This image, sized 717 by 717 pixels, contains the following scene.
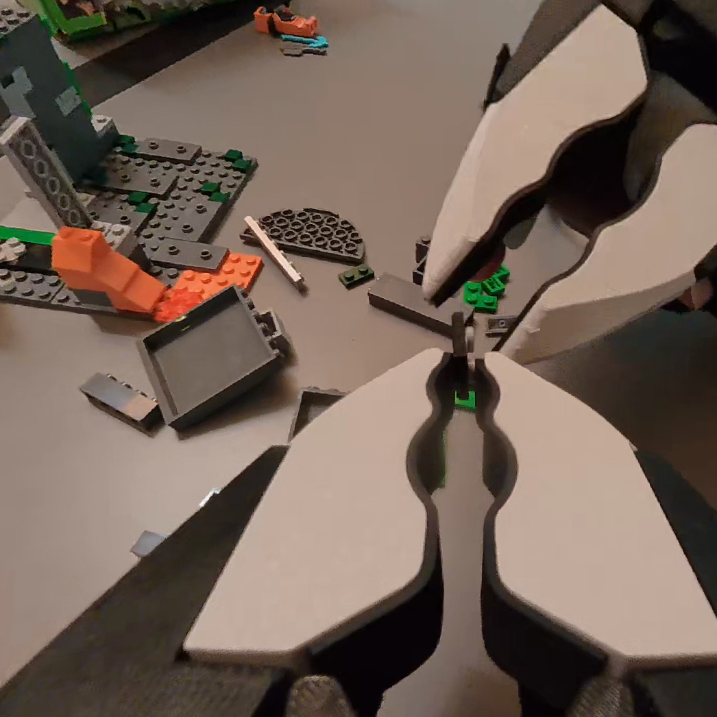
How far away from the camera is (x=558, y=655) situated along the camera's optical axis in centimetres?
6.0

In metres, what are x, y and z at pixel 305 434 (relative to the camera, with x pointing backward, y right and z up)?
(-0.100, -0.008, -0.014)

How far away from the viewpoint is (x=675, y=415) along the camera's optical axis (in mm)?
214

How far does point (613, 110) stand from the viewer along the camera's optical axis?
14.1 cm

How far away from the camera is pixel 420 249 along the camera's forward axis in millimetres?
279

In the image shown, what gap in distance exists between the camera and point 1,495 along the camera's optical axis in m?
0.229

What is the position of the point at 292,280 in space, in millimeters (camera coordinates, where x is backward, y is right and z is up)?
(-278, -26, 36)

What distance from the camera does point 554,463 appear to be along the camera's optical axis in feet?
0.281

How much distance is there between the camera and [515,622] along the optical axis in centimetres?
6.4

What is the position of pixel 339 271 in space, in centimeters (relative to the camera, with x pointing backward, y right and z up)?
(-28.9, -0.4, 4.2)

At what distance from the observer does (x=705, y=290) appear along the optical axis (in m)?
0.166

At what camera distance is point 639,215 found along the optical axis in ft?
0.439
